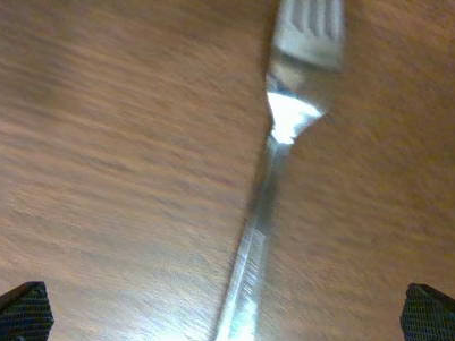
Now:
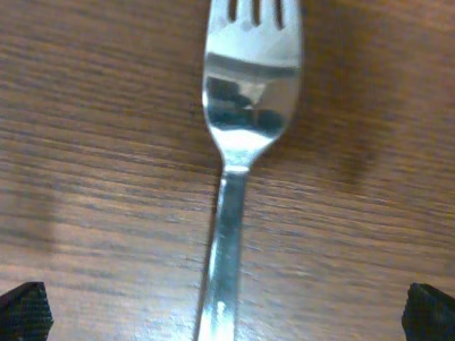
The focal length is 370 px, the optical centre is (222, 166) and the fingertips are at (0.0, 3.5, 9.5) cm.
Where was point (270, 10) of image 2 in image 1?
[319, 21]
